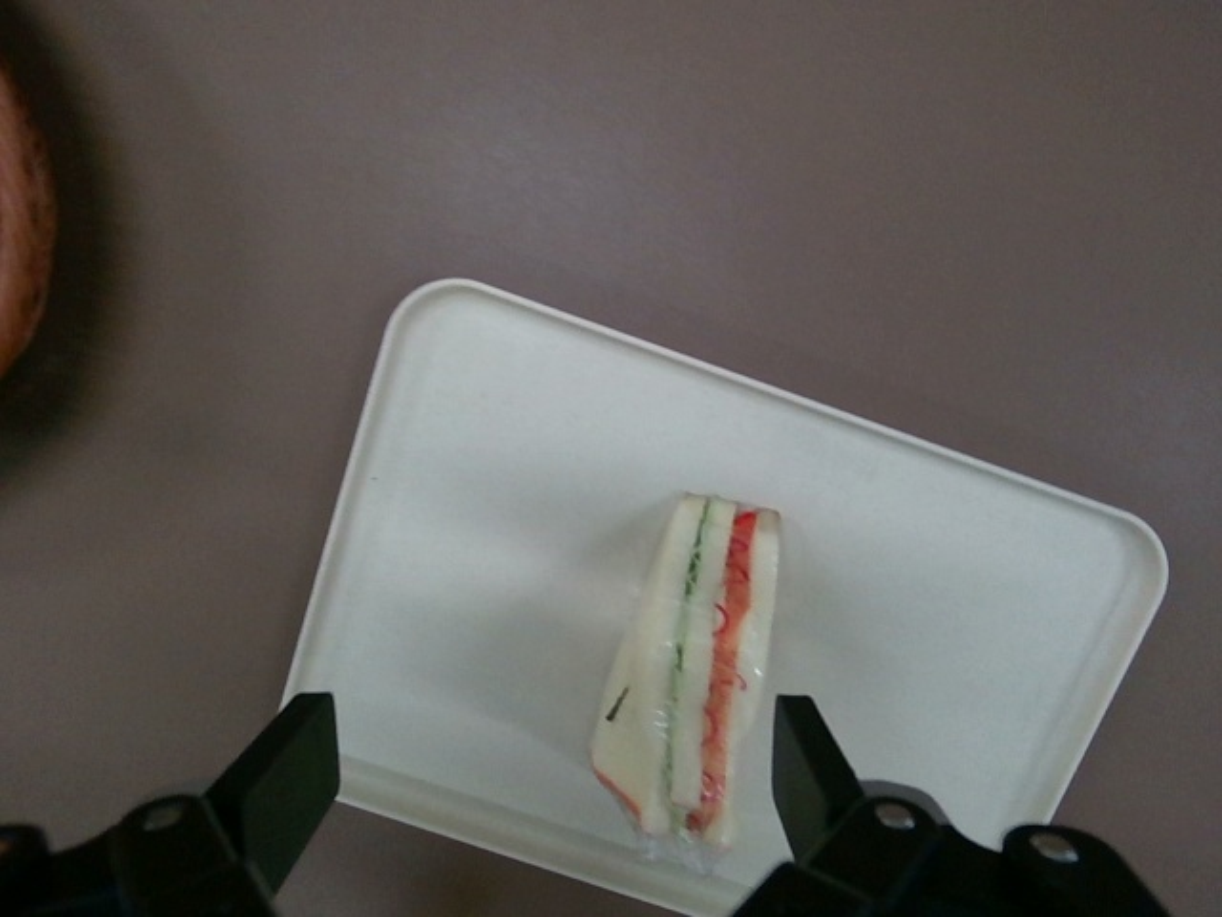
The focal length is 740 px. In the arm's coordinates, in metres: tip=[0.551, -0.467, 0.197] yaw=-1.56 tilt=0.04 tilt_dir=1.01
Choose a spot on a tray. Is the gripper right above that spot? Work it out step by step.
Tray: at (497, 497)
Going straight down, the gripper lands at: (600, 520)
Offset right in the image ≈ -0.049 m
Offset up in the image ≈ 0.011 m
Image right, in the arm's axes = (cos(yaw), sin(yaw)) = (cos(-1.56), sin(-1.56)) = (0.011, -1.000)
Image up, in the arm's axes = (-sin(yaw), cos(yaw)) = (1.000, 0.011)
Move = offset right × image right + offset up × image up = -0.049 × (0.011, -1.000) + 0.011 × (1.000, 0.011) = (0.010, 0.049) m
New position = tip + move = (0.551, -0.467) + (0.010, 0.049) = (0.561, -0.418) m
Distance to move = √(0.010² + 0.049²) = 0.050 m
Lined up (within 0.02 m)? 0.050 ≥ 0.02, so no
